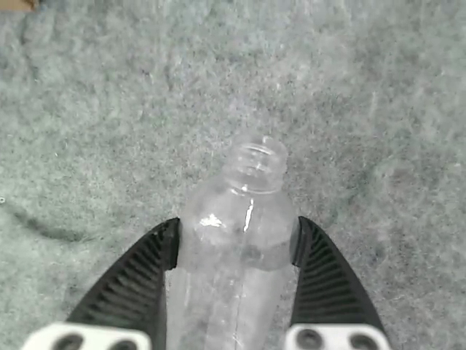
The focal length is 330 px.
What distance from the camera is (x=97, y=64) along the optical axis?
151mm

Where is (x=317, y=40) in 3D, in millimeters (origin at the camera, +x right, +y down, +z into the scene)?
(40, -61, 151)

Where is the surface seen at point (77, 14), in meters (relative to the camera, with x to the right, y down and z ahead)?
(-0.069, -0.071, 0.148)

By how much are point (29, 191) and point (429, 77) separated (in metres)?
0.195

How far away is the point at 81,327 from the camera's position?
0.072 metres

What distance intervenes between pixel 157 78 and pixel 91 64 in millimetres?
30

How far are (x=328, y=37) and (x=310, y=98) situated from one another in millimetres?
28

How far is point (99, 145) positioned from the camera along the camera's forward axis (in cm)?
15.6

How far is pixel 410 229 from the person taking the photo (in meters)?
0.161

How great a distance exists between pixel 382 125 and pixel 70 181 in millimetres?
150

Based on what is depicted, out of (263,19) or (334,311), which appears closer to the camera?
(334,311)

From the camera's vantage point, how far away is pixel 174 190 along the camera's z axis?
15.8 centimetres

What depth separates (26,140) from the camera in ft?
0.509

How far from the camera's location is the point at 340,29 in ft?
0.495

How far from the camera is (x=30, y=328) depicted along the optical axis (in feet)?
0.539

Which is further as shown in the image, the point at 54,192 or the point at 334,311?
the point at 54,192

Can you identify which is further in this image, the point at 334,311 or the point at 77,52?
the point at 77,52

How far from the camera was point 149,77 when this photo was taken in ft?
0.499

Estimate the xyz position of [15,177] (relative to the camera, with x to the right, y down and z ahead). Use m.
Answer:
(-0.102, 0.002, 0.157)

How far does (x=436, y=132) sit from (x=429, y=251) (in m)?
0.058
